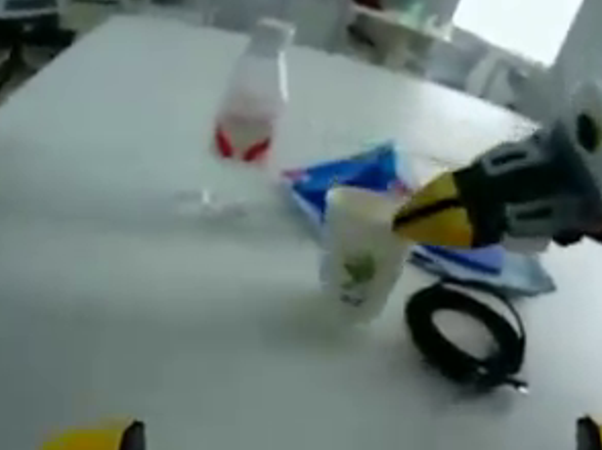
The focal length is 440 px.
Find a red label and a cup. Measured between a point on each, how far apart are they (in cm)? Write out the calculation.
Red label: pixel (259, 148), depth ≈ 33.8 cm
Cup: pixel (357, 252), depth ≈ 28.9 cm
Gap in the image plane ≈ 11.3 cm
Depth gap = 33.8 - 28.9 = 4.9 cm
Straight-line distance = √(gap in the image plane² + depth gap²) = √(11.3² + 4.9²) = 12.3 cm
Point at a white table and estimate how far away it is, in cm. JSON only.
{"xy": [162, 414], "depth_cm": 21.8}
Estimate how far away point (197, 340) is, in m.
0.27
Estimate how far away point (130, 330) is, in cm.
25.4
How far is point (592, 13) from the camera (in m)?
2.58
